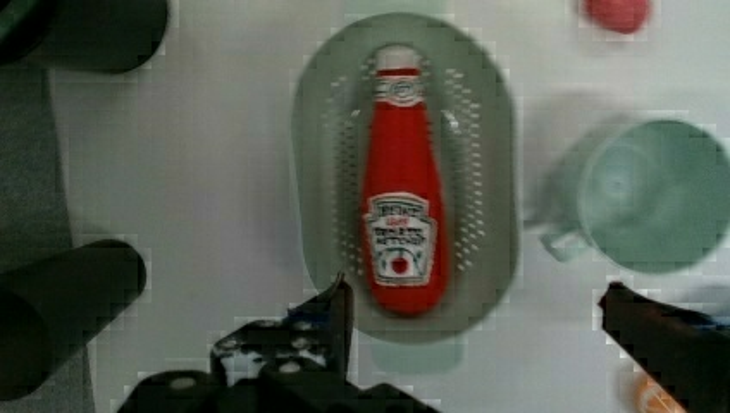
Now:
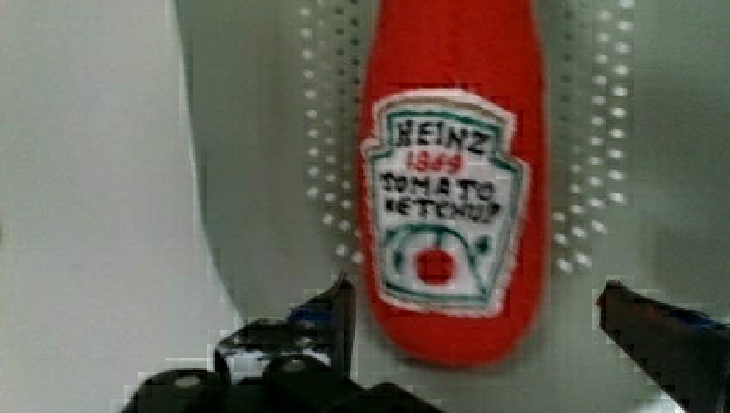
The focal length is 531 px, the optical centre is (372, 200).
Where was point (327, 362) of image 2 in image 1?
on the gripper
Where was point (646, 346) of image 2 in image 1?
on the gripper
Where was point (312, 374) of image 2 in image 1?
on the gripper
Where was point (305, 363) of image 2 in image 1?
on the gripper
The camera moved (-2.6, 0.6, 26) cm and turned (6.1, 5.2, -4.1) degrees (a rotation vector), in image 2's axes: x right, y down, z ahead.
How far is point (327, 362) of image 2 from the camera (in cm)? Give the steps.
Match in image 1: it moves with the camera, so can't triangulate
Depth by eye ≈ 10.9 cm
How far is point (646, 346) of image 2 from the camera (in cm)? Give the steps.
Match in image 1: it moves with the camera, so can't triangulate
Depth by eye ≈ 14.5 cm
